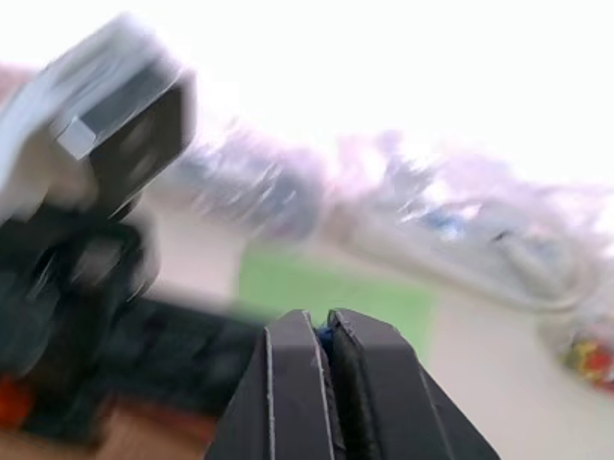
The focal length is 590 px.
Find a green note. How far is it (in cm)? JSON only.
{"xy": [263, 288], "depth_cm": 41.7}
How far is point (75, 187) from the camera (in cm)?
15.0
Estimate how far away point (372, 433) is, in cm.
6.4
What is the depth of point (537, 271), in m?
0.43
